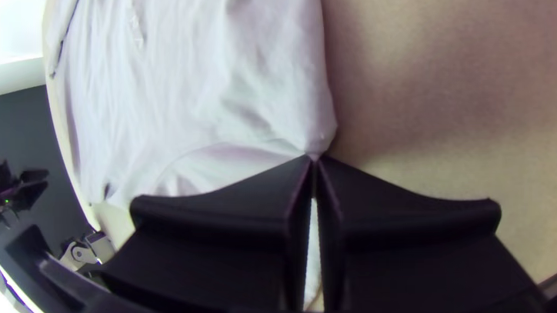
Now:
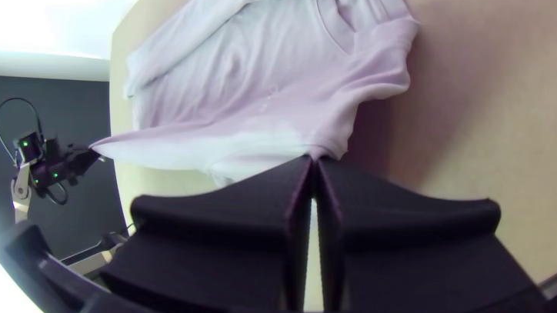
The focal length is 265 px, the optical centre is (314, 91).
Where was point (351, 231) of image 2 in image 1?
on the gripper
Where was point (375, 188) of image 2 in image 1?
on the gripper
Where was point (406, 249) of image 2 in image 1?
on the gripper
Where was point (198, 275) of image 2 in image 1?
on the gripper
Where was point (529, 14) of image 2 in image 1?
out of view
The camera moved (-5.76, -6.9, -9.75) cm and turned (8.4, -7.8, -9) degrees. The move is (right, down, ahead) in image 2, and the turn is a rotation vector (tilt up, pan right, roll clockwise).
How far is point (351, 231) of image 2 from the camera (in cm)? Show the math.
Same point in image 1: it moves with the camera, so can't triangulate
Depth ≈ 3.7 cm
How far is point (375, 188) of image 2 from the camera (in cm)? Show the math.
Same point in image 1: it moves with the camera, so can't triangulate
Depth ≈ 6.3 cm
